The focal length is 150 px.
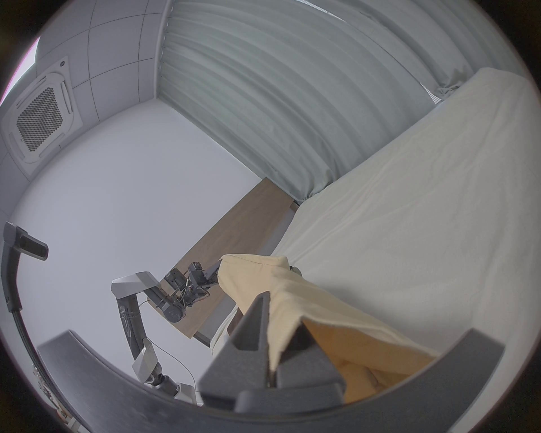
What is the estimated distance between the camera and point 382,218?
414mm

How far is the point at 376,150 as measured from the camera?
0.838 metres

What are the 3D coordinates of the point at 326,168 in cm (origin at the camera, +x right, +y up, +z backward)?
(46.7, 39.1, -111.9)

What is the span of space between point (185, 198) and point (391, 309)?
4.549 ft

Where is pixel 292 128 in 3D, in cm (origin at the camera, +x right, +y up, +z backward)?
(17.4, 69.4, -103.7)

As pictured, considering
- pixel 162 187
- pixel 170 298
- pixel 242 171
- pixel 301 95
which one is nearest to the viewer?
pixel 170 298

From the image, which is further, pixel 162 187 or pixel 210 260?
pixel 162 187

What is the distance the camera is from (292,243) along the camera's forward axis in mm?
913

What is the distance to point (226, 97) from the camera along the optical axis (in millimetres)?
1083

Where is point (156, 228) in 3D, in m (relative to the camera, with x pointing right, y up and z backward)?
(-0.866, -0.091, -0.945)

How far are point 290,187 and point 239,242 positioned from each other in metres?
0.756

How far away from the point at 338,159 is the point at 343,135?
193 mm

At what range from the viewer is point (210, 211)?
1189mm

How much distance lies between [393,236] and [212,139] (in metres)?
1.810

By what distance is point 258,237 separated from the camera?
3.960 feet

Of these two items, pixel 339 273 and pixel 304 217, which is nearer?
pixel 339 273

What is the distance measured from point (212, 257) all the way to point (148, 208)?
67.1 cm

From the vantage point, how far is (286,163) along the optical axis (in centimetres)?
132.1

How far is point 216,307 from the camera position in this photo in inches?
33.80

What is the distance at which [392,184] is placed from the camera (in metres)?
0.467

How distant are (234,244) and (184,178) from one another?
2.500 feet

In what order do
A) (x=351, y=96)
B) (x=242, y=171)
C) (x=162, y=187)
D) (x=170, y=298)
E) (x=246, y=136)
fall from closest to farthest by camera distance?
(x=170, y=298), (x=351, y=96), (x=162, y=187), (x=246, y=136), (x=242, y=171)

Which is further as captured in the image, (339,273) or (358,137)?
(358,137)
